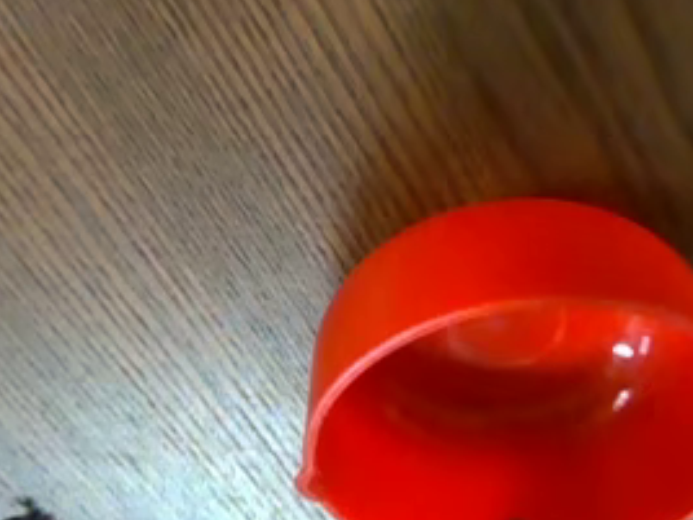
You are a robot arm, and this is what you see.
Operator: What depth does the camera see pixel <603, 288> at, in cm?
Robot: approximately 9.4 cm
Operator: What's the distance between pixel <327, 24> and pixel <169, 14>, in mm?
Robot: approximately 22 mm
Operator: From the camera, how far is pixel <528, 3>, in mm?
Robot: approximately 112 mm
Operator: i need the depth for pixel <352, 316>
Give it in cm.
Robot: approximately 10.8 cm
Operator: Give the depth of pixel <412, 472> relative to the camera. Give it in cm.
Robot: approximately 12.8 cm
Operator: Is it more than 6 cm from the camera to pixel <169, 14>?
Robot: yes
